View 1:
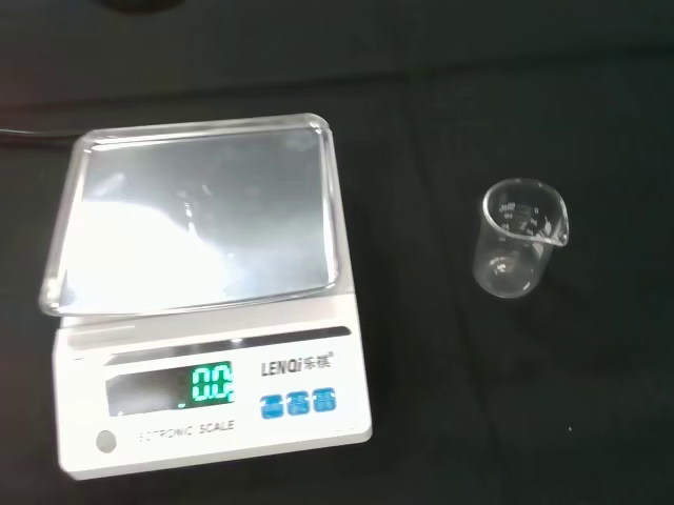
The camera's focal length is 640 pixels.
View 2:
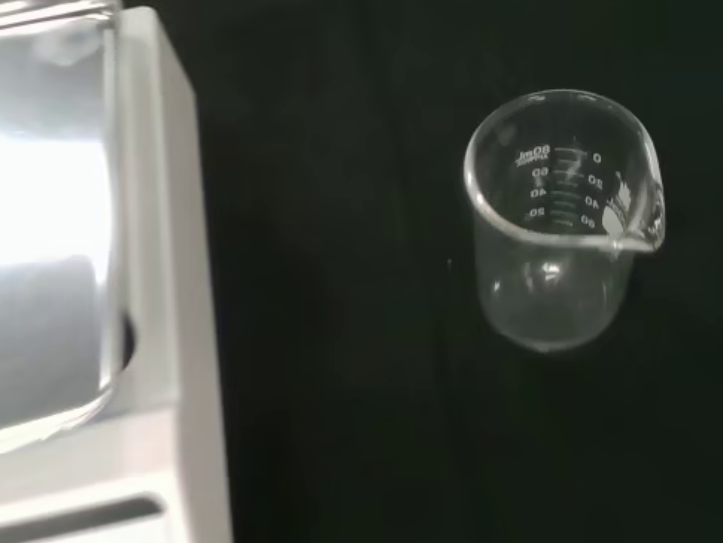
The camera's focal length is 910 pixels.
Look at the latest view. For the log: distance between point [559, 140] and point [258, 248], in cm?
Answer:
12.0 cm.
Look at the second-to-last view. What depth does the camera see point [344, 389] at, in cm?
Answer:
39.6 cm.
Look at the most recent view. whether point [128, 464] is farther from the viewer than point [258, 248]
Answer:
No.
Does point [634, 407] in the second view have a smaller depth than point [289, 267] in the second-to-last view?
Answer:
Yes.
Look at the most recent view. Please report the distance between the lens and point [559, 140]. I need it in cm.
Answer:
28.4 cm.
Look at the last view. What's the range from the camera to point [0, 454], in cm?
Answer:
24.8 cm.
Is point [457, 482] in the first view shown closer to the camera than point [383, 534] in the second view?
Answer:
No.
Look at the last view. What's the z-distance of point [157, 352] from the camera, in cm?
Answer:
26.1 cm.
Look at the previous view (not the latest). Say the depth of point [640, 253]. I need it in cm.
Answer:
49.5 cm.
